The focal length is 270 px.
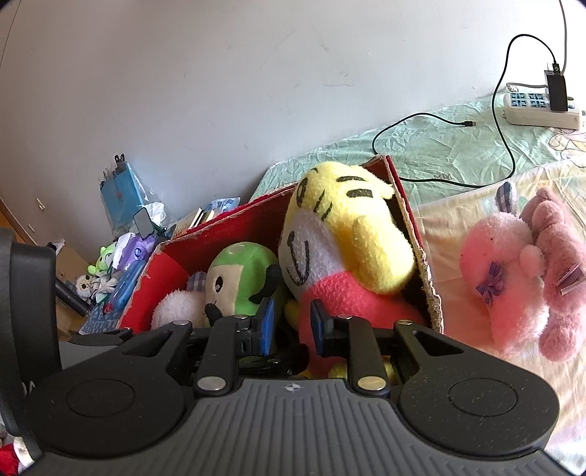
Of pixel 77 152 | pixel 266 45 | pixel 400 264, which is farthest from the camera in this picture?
pixel 77 152

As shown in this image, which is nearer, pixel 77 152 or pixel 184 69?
pixel 184 69

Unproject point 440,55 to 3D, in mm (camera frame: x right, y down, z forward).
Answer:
(307, -382, 419)

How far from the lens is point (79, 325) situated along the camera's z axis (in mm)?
738

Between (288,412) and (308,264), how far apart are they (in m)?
0.124

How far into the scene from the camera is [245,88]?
1.860ft

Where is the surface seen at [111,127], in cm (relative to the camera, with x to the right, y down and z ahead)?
(-59.3, -35.4, 69.0)

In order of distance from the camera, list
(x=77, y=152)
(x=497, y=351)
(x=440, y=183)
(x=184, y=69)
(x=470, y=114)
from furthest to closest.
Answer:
(x=77, y=152), (x=184, y=69), (x=470, y=114), (x=440, y=183), (x=497, y=351)

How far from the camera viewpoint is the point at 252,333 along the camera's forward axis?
0.096 meters

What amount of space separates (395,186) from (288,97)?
1.603 feet

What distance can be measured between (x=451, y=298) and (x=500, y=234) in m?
0.088

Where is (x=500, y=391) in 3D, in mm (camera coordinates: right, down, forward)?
(49, 37, 43)

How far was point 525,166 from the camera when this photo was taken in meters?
0.276

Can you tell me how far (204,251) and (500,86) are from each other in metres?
0.683

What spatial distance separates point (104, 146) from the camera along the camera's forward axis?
746 millimetres

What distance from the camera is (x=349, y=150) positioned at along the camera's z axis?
54.9cm

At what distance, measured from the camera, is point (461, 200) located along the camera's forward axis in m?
0.299

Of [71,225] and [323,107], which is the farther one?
[71,225]

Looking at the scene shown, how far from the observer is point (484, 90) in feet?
1.432

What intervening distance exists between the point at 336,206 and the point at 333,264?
33 millimetres

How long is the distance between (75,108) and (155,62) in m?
0.423

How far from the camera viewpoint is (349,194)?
15.3 centimetres

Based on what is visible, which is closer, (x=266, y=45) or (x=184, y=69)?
(x=266, y=45)
